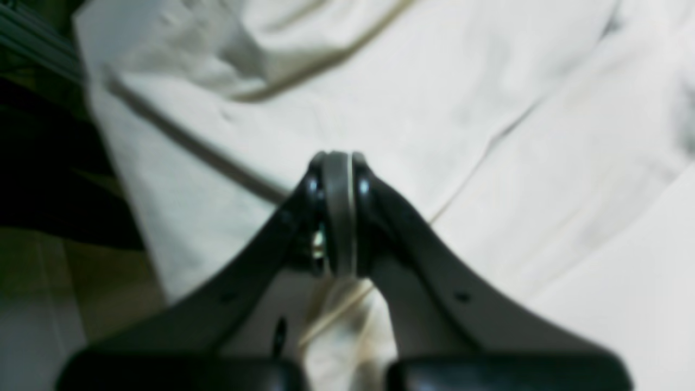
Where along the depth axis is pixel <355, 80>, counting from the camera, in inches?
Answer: 7.8
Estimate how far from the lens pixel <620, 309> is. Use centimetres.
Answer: 12.7
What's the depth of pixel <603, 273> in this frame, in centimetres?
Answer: 13.2
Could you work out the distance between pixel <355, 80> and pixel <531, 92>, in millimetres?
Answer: 105
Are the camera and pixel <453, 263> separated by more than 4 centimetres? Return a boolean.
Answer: True
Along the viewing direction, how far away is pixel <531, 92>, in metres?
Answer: 0.165
